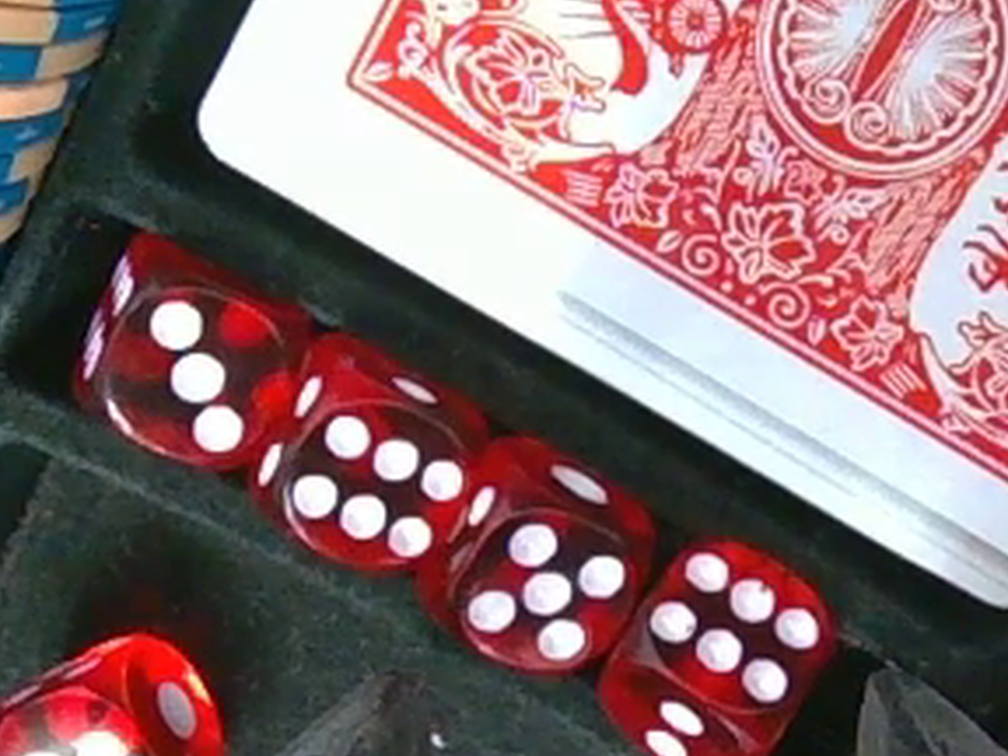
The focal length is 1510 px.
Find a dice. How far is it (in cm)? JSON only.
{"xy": [99, 740], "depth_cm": 15.2}
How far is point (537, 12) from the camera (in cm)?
12.7
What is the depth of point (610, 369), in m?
0.139
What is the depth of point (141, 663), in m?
0.160
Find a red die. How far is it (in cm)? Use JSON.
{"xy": [729, 642], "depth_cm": 14.1}
